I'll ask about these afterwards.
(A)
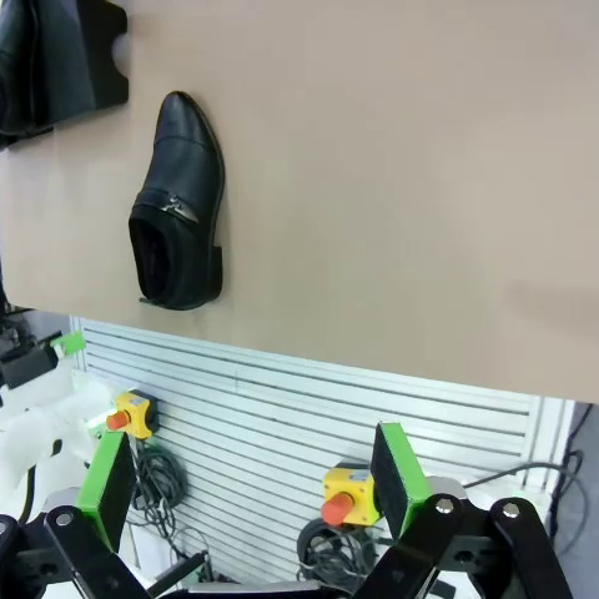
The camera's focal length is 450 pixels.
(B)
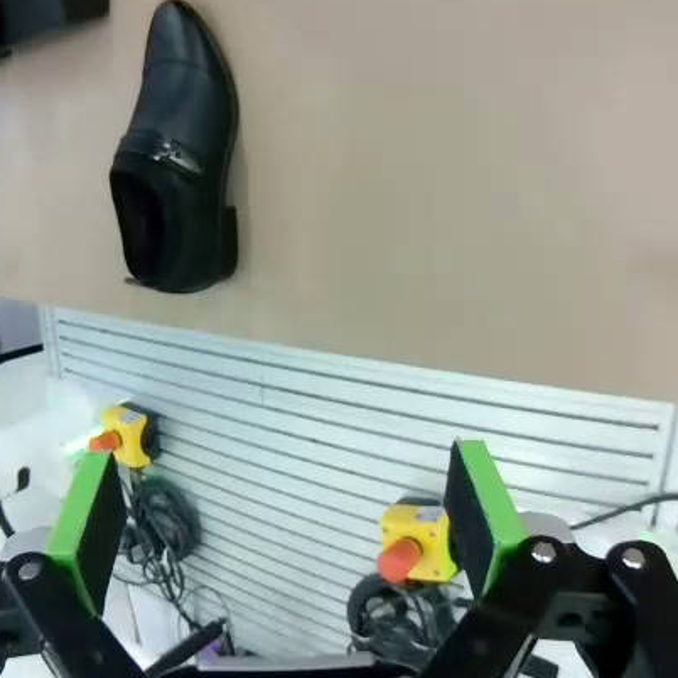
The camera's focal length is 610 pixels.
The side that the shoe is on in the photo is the left.
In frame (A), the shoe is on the left.
